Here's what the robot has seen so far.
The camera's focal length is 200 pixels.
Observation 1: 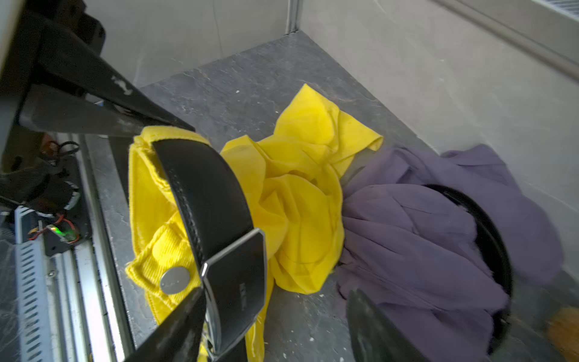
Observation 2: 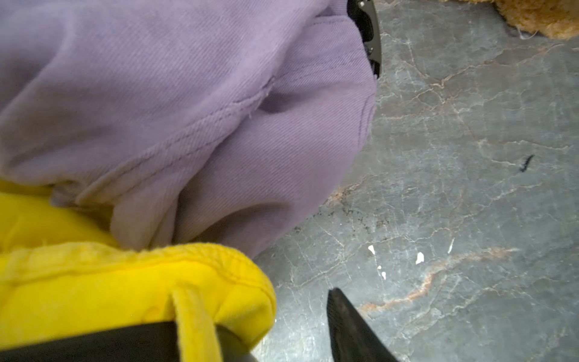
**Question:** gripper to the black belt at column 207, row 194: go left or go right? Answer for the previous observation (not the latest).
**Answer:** left

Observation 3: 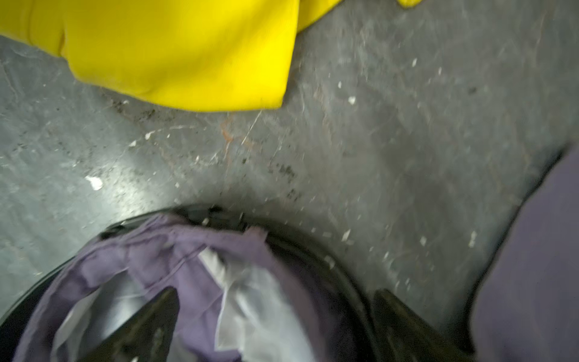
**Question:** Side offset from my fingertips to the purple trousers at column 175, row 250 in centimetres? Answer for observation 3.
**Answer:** left: 6.3 centimetres

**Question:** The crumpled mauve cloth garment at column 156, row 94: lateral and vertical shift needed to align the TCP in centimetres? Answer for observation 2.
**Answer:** left: 5.6 centimetres and up: 8.0 centimetres

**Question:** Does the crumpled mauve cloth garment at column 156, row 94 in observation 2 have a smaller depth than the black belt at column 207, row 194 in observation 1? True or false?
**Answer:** true

